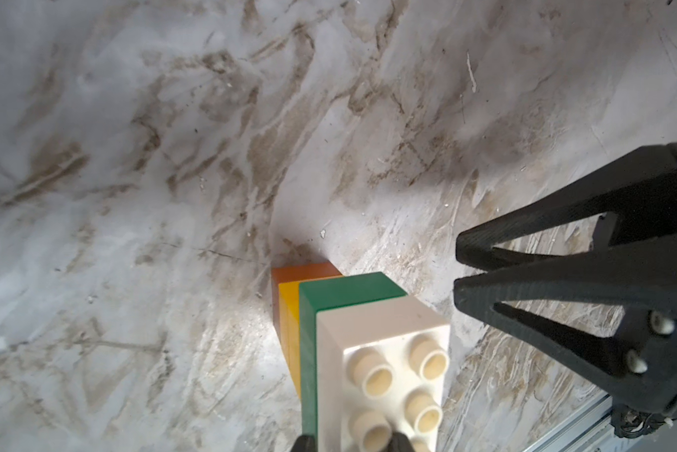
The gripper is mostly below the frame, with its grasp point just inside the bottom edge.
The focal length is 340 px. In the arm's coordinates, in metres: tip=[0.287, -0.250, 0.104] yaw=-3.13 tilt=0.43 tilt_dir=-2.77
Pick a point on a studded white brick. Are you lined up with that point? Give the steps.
Studded white brick: at (377, 343)
Where the gripper would land: (353, 451)
Offset right in the image ≈ 0.005 m
Offset up in the image ≈ 0.032 m
Image right, in the arm's axes = (cos(yaw), sin(yaw)) = (cos(-3.13), sin(-3.13)) = (-1.000, -0.012)
Image up, in the arm's axes = (-sin(yaw), cos(yaw)) = (0.012, -1.000)
Move = offset right * image right + offset up * image up = 0.005 * (-1.000, -0.012) + 0.032 * (0.012, -1.000) = (-0.005, -0.032) m
Goal = tip + move = (0.287, -0.250) + (-0.005, -0.032) = (0.282, -0.282) m
Distance to move = sqrt((-0.005)^2 + (-0.032)^2) = 0.032 m
Lined up (within 0.02 m)? 0.032 >= 0.02, so no
